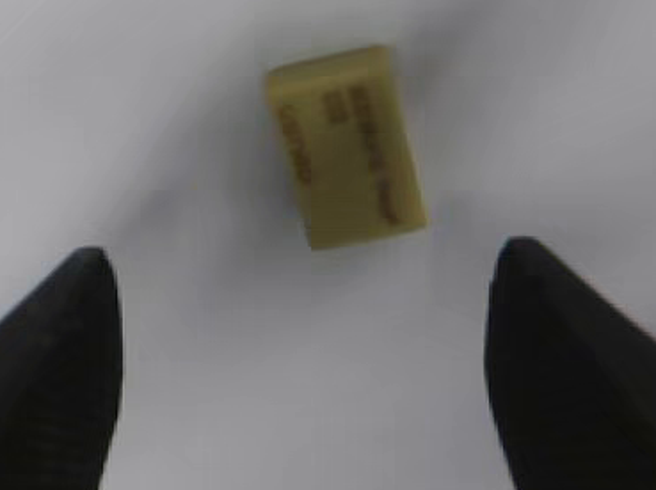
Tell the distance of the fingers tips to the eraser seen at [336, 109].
roughly 3.3 cm
